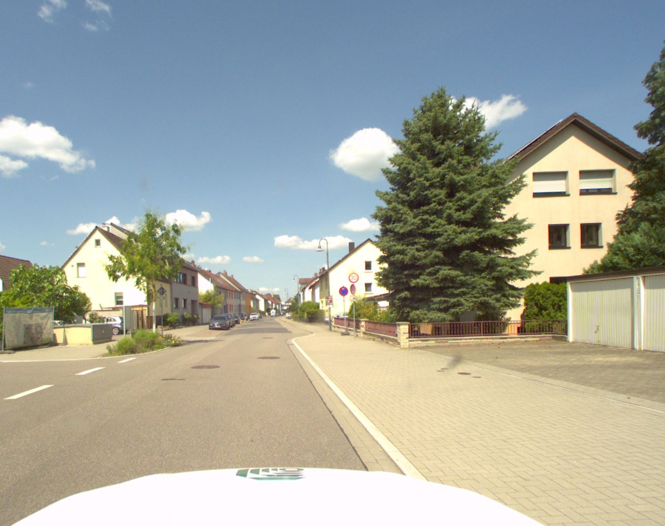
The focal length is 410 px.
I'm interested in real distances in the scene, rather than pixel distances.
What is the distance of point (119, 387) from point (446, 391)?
6605 millimetres

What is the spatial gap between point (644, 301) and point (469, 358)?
5.35 metres

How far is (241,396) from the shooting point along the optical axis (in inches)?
287

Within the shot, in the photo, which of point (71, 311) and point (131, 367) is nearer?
point (131, 367)

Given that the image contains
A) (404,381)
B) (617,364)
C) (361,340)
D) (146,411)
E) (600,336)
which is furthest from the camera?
(361,340)

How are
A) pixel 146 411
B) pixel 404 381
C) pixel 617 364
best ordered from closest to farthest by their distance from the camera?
pixel 146 411 < pixel 404 381 < pixel 617 364

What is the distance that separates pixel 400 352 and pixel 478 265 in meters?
5.21

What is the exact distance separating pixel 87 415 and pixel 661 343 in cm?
1463

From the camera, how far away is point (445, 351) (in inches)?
582

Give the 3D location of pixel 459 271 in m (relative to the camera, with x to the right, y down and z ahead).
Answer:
(4.64, 0.42, 16.83)

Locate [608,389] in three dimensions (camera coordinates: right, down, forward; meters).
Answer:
(4.51, 2.13, 7.62)

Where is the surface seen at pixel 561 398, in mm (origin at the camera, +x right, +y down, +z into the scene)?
(3465, 2103, 6918)

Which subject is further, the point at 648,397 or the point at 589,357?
the point at 589,357

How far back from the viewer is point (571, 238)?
2451 centimetres

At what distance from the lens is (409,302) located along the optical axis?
1827 centimetres

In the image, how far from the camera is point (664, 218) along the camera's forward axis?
1803 cm

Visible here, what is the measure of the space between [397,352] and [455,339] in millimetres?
3187

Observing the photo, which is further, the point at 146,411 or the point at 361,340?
the point at 361,340

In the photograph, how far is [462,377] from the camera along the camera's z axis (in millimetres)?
9081

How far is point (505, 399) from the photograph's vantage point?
6.82m

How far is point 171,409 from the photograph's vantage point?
20.0ft

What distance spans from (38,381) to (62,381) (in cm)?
68

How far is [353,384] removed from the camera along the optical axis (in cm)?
853
